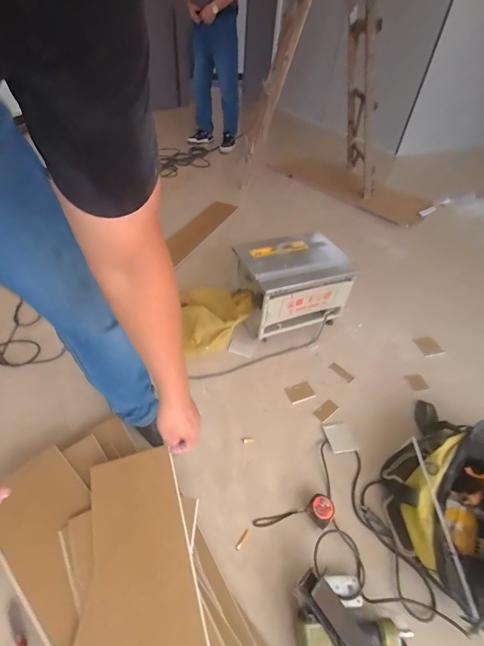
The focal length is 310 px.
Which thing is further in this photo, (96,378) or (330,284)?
(330,284)

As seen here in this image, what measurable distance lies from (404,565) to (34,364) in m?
1.263

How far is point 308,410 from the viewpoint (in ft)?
3.478

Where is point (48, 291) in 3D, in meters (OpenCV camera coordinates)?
(-0.340, -0.056, 0.551)

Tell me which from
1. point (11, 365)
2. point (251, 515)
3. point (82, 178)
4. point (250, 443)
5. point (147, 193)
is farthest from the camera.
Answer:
point (11, 365)

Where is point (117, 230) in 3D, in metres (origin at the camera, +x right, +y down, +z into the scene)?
(-0.120, -0.088, 0.302)

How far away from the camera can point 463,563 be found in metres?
0.696

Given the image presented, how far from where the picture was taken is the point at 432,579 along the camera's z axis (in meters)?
0.731

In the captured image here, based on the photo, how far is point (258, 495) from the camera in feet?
2.798

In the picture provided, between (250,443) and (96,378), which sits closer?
(96,378)

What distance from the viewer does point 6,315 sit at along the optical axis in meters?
1.242

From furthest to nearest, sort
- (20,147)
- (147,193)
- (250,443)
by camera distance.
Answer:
(250,443) > (20,147) > (147,193)

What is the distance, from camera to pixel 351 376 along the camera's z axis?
1.178 m

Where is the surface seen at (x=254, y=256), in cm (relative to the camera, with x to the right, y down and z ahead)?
(4.8, -26.1, 122.5)

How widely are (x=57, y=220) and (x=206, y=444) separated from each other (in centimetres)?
70.6

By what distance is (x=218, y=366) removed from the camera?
1147mm

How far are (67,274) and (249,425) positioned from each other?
0.687 metres

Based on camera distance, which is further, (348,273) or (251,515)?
(348,273)

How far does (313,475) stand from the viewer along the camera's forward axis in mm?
883

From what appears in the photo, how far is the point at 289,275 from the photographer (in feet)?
3.705

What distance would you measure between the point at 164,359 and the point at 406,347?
1.198m

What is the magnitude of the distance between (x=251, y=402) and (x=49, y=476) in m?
0.588

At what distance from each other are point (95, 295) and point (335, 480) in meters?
0.794
